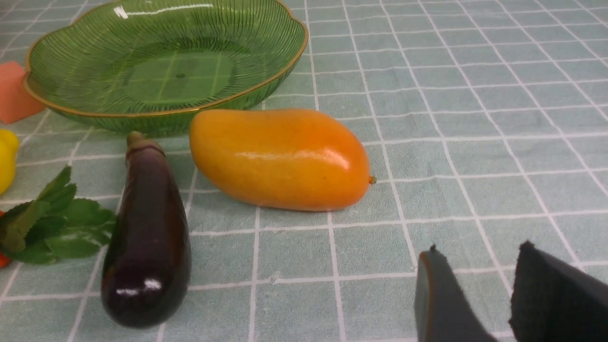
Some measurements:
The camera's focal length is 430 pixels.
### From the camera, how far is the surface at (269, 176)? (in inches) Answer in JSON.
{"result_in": 10.1}

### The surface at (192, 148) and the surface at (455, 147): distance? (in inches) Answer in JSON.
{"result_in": 7.7}

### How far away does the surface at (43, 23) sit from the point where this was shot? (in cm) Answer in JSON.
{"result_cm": 52.0}

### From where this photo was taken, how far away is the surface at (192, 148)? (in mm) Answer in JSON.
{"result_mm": 273}

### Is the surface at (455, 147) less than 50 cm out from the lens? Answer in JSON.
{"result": true}

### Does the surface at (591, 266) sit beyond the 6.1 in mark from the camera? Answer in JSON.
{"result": true}

